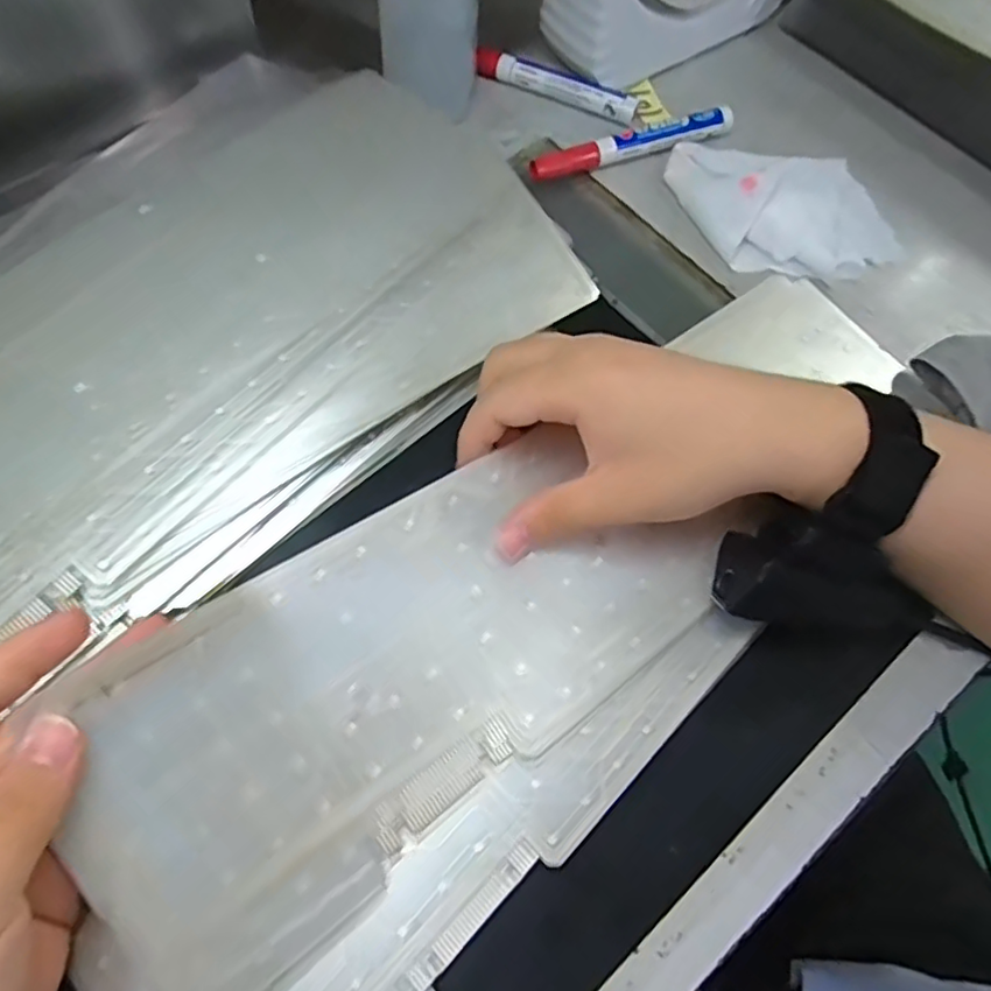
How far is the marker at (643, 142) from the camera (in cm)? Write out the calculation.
Edges: (528, 172), (733, 118)
Real size across the line of sight ≈ 13.4 cm
Apparent size = √((733 − 528)² + (172 − 118)²) = 212 px
Focal length ≈ 670 px
Distance from the camera = focal length × real size / apparent size = 670 × 13.4 / 212 = 42.3 cm
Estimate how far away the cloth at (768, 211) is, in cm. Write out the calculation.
Edges: (678, 203), (890, 226)
Real size across the line of sight ≈ 12.9 cm
Apparent size = √((890 − 678)² + (226 − 203)²) = 213 px
Distance from the camera = focal length × real size / apparent size = 670 × 12.9 / 213 = 40.6 cm
